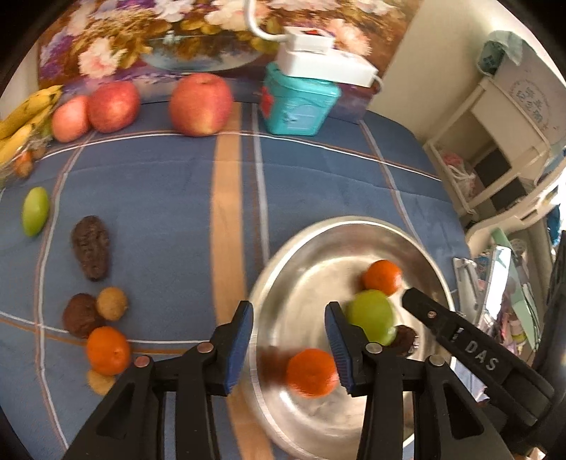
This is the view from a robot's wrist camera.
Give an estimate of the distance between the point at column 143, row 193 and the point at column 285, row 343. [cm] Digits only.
18.5
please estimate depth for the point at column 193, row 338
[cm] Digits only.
14.3
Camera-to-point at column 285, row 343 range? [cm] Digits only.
16.2
